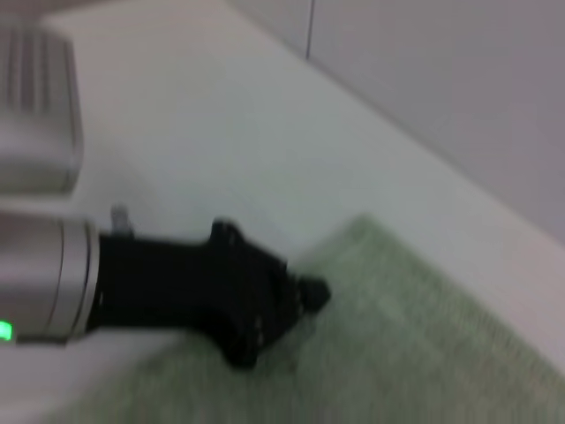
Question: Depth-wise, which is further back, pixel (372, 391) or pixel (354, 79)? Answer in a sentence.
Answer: That's pixel (354, 79).

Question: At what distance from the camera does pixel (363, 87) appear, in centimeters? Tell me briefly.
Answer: Roughly 49.7 cm from the viewpoint.

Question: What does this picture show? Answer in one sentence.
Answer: A blurry view of a silver and black robot gripper over a pale surface with a greyish-green cloth on it.

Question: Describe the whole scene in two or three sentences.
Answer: A robot gripper with a silver body and black end reaches in from the left, with a small green light glowing at the edge of the view. Below it, a greyish-green cloth lies on a white surface. A plain pale grey panel or wall is at the upper right, and the whole image is blurry.

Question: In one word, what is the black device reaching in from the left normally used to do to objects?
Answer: Grip

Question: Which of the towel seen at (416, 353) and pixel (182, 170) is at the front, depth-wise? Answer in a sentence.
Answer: That would be the towel seen at (416, 353).

